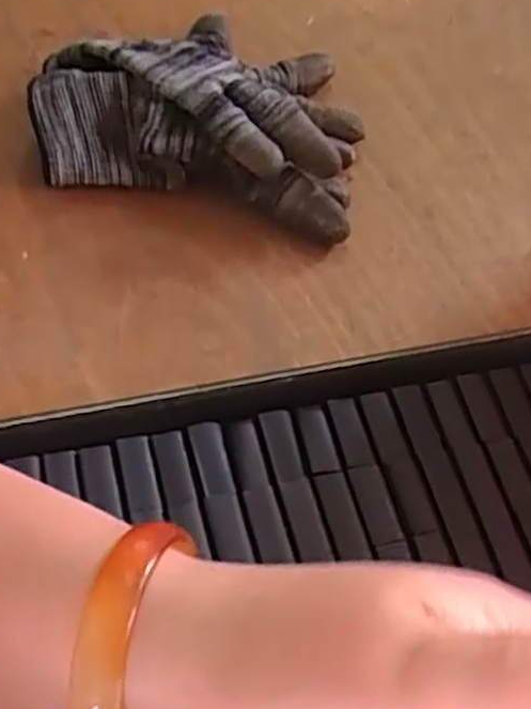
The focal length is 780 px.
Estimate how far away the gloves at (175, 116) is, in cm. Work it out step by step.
Edge pixels: (26, 86), (355, 156)
Real size ≈ 17.4 cm
Apparent size = √((355 - 26)² + (156 - 86)²) = 336 px
Depth = focal length × real size / apparent size = 780 × 17.4 / 336 = 40.4 cm
